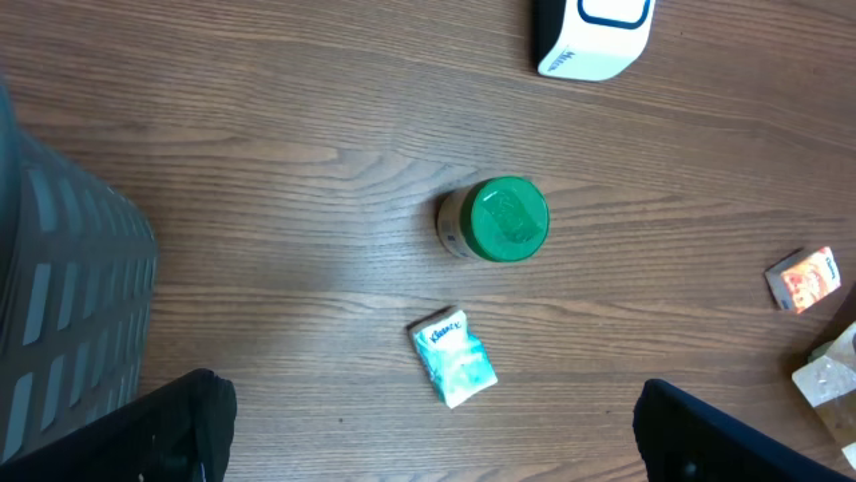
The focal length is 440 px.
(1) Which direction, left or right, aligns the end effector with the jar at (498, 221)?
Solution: Right
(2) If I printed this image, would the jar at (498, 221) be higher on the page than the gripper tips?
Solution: Yes
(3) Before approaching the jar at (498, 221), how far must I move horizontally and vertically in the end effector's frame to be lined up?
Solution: Right by 5.1 centimeters, down by 5.6 centimeters
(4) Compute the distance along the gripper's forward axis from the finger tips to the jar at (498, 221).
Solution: 22.5 centimeters
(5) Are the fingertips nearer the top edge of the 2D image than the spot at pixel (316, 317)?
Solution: No
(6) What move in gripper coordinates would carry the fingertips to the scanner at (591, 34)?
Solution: Right by 14.0 centimeters, up by 6.9 centimeters, forward by 34.3 centimeters
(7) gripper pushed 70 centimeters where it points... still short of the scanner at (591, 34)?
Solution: No
